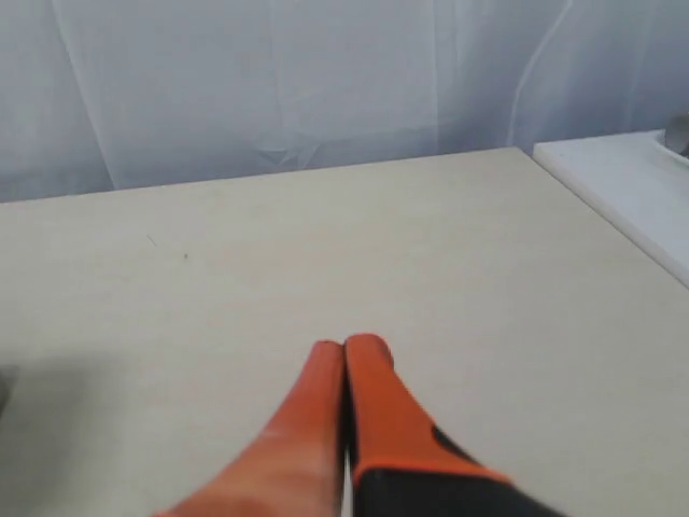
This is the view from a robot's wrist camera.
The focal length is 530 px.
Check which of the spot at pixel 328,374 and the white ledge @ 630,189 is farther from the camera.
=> white ledge @ 630,189
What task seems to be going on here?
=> Unclear; the closed gripper is over a mostly empty surface.
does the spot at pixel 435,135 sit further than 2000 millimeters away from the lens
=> no
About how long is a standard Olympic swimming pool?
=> An Olympic swimming pool is 50 metres long.
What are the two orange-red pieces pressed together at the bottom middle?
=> They look like the closed fingers of the gripper.
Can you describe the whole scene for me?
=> A pale, mostly bare flat surface stretches out toward a greyish-white sheet-like backdrop. A white raised strip runs along the right side with a grey item partly visible on it, and a dark shape peeks in at the left edge. Orange-red and black gripper parts reach in from the bottom.
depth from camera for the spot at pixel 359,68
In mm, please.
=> 719
